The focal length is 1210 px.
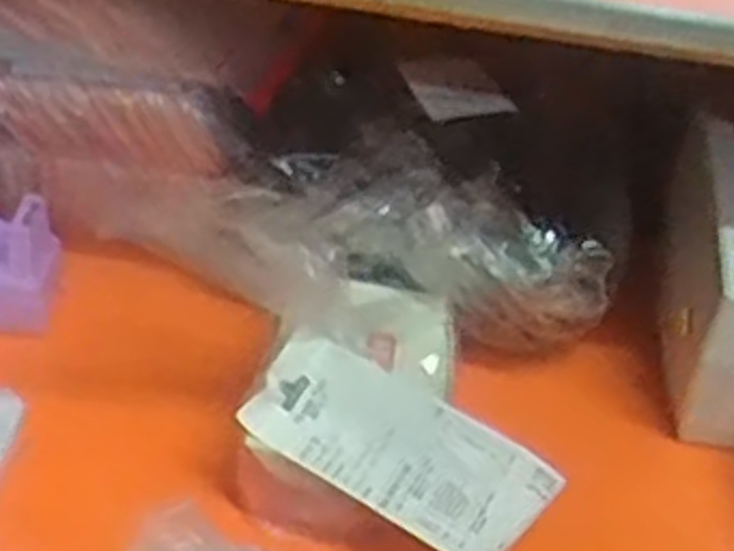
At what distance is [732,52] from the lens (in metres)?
0.653

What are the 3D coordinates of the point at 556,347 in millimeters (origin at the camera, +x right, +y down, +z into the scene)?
(135, 52, 867)

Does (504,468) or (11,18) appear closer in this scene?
(504,468)

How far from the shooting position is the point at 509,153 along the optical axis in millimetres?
969

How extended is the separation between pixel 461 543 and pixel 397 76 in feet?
1.250

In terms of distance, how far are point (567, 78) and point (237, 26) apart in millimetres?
244

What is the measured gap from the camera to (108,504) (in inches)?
29.68

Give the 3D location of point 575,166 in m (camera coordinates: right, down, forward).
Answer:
(0.163, -0.085, 0.954)

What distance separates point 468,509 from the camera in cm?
71.0

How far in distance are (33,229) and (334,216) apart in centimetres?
21.4

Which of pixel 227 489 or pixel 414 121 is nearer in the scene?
pixel 227 489

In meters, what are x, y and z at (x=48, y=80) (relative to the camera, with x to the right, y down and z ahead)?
(-0.233, -0.142, 0.884)

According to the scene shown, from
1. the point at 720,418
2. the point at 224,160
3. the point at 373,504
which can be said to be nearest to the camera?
the point at 373,504

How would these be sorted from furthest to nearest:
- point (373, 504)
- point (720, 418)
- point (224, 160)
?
point (224, 160)
point (720, 418)
point (373, 504)

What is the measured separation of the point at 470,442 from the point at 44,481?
27.0cm

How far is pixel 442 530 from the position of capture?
704mm

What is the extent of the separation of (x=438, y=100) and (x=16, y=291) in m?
0.343

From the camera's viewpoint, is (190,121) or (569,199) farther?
(569,199)

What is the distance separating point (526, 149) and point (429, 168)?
144mm

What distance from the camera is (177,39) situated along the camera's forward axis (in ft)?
2.761

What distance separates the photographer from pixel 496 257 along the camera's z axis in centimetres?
81.8

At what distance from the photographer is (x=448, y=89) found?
3.027ft

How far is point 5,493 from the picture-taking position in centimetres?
75.6
